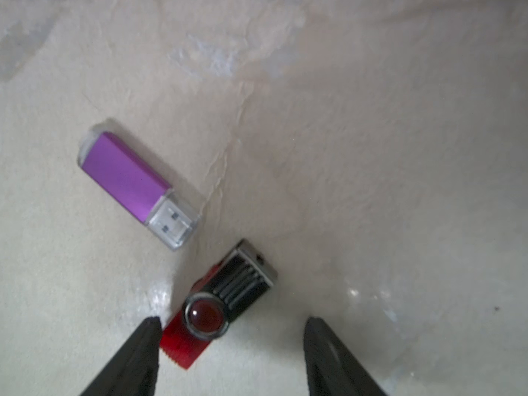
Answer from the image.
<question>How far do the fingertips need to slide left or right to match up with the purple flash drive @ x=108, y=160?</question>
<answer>Left by 47 millimetres.</answer>
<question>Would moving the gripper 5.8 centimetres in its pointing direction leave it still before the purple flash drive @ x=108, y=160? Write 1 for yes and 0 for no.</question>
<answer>0</answer>
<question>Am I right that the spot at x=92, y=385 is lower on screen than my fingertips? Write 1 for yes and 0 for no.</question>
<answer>1.</answer>
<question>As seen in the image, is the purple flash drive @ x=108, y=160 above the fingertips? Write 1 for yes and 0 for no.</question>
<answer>1.</answer>
